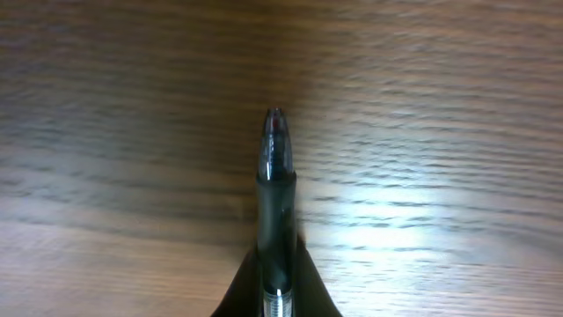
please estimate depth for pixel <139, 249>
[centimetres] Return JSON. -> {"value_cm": 9.8}
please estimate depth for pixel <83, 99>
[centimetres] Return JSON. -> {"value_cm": 7.5}
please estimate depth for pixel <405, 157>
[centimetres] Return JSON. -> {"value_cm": 8.2}
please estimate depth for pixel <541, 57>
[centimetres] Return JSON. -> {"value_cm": 7.0}
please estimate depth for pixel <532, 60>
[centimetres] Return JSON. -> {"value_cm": 7.0}
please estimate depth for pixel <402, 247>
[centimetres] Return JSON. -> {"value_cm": 9.6}
